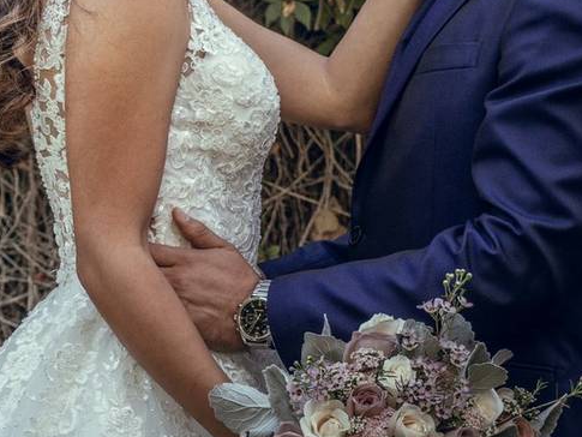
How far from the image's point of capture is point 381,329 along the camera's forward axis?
1881mm

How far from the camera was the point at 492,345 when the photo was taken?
217cm

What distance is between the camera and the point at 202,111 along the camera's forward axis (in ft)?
7.63

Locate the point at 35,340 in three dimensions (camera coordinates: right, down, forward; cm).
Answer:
(-50, 24, 240)

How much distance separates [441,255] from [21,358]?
85cm

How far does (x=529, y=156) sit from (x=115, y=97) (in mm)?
721

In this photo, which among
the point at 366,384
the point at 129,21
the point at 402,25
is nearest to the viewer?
the point at 366,384

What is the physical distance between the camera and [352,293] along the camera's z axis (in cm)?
212

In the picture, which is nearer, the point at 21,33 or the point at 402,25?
the point at 21,33

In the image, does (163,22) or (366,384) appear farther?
(163,22)

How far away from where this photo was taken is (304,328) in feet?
7.02

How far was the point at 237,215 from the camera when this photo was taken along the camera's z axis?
2456 mm

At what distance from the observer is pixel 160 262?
7.45 feet

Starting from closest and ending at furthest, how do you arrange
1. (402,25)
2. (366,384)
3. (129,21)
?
1. (366,384)
2. (129,21)
3. (402,25)

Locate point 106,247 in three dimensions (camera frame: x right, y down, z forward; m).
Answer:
(-0.33, 0.05, 2.17)

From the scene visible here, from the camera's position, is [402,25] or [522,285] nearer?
[522,285]

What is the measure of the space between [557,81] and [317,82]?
2.98 feet

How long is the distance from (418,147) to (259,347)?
1.56ft

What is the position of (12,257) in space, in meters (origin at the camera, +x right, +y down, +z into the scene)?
(-0.85, 0.12, 3.72)

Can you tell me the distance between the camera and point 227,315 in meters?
2.25

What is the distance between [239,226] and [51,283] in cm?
138

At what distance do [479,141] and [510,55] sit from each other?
16 cm

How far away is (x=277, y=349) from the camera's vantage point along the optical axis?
7.14 feet
